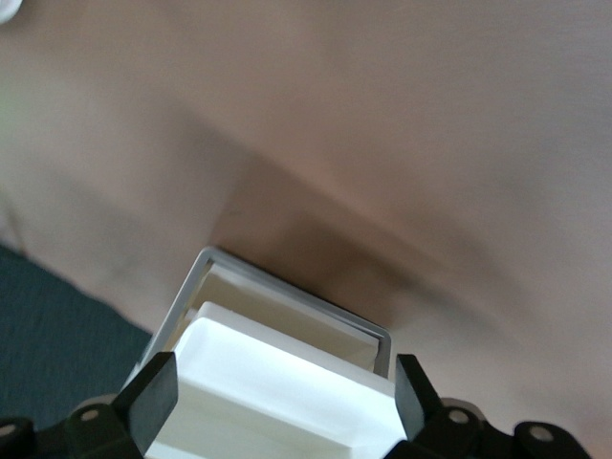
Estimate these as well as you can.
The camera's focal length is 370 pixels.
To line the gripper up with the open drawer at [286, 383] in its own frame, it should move 0.7 centimetres to the left and 6.3 centimetres down.
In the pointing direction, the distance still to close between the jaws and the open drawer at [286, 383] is 11.3 centimetres.
